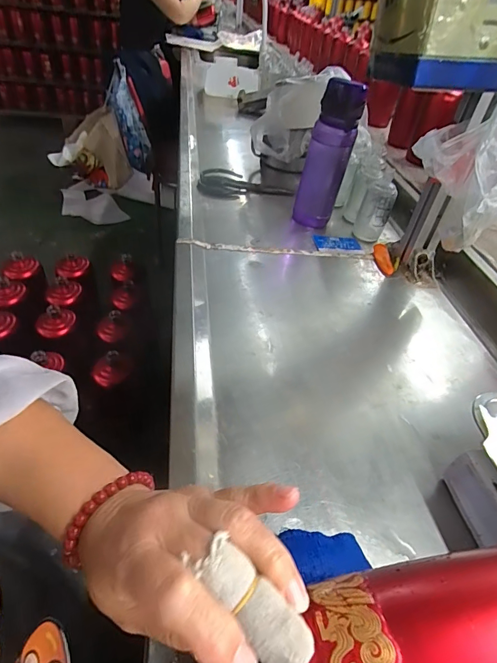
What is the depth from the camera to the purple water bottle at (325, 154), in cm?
66.2
